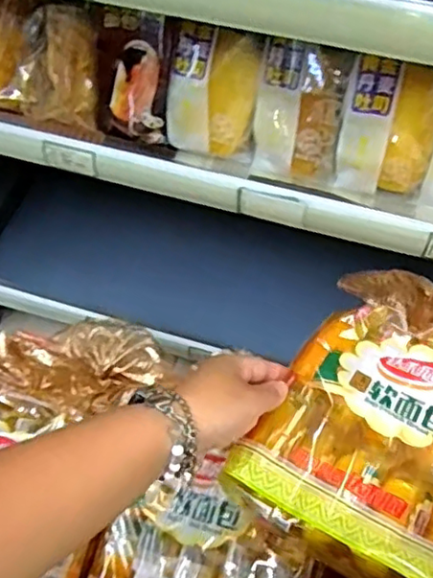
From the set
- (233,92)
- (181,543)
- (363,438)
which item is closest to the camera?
(363,438)

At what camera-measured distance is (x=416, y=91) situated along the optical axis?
557mm

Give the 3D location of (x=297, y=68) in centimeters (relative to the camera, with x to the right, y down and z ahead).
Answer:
(7.5, -20.4, 58.2)

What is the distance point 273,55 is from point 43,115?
263 mm

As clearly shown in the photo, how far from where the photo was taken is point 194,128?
626 mm

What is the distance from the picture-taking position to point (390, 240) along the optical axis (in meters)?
0.64

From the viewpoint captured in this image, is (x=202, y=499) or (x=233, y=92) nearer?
(x=202, y=499)

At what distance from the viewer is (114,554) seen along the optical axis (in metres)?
0.57

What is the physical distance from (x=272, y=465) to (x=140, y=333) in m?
0.28

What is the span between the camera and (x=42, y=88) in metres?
0.68

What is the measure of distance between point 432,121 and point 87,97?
34.2 centimetres

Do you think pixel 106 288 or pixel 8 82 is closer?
pixel 8 82

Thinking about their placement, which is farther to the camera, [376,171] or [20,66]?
[20,66]

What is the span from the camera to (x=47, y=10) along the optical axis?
0.62 meters

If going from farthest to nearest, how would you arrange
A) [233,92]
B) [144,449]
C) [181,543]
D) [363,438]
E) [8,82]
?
[8,82]
[233,92]
[181,543]
[363,438]
[144,449]

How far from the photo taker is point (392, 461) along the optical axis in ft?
1.56

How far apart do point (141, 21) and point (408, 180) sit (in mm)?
294

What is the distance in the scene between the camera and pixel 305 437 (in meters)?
0.48

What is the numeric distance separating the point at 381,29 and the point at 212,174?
0.722 ft

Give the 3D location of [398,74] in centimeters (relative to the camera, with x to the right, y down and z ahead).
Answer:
(16.2, -19.0, 55.5)

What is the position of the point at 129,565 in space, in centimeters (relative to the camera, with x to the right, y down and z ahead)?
(-7.8, 24.8, 56.1)

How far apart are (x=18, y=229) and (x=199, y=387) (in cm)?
70.2

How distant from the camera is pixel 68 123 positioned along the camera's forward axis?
675 mm
